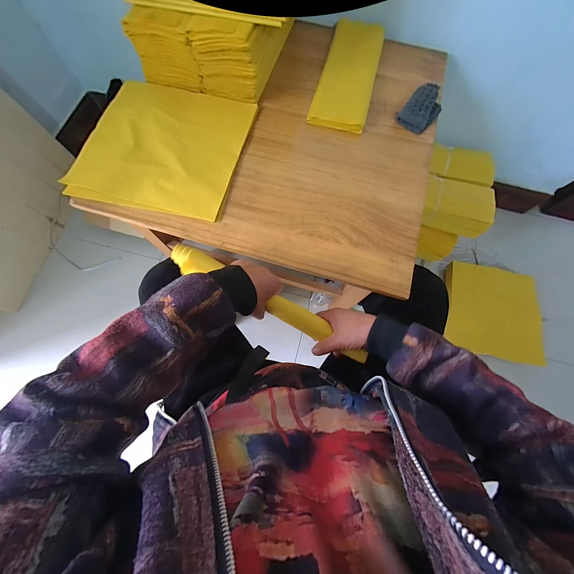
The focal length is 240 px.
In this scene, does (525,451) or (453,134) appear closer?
(525,451)

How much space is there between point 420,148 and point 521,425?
514mm

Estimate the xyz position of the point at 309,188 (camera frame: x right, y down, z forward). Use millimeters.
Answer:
(46, -200, 494)

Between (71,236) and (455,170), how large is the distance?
144.3 cm

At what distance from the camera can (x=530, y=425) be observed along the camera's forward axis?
238 millimetres

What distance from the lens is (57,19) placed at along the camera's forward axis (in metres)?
0.851

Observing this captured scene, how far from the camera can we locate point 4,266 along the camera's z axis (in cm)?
80.8

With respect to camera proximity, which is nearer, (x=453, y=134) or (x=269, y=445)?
(x=269, y=445)

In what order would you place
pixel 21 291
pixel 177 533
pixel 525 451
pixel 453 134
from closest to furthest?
pixel 177 533 < pixel 525 451 < pixel 21 291 < pixel 453 134

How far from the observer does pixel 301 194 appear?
0.491m

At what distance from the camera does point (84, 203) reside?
47.4 centimetres

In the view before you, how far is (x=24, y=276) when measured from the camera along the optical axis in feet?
2.833

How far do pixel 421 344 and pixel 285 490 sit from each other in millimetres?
222

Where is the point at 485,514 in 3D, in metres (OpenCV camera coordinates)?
(0.119, 0.136, 0.146)

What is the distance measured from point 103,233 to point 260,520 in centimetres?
108.2

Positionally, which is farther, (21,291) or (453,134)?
(453,134)

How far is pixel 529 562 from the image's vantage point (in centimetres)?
14.4

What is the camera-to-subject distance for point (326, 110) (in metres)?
0.525

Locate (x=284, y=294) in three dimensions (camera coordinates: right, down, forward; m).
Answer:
(-0.009, 0.029, 0.903)

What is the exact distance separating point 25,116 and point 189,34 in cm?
77.1

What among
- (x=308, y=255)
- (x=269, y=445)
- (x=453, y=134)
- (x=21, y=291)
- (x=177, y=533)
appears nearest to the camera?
(x=177, y=533)

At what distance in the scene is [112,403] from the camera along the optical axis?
209 millimetres

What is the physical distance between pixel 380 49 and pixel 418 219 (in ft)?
1.458
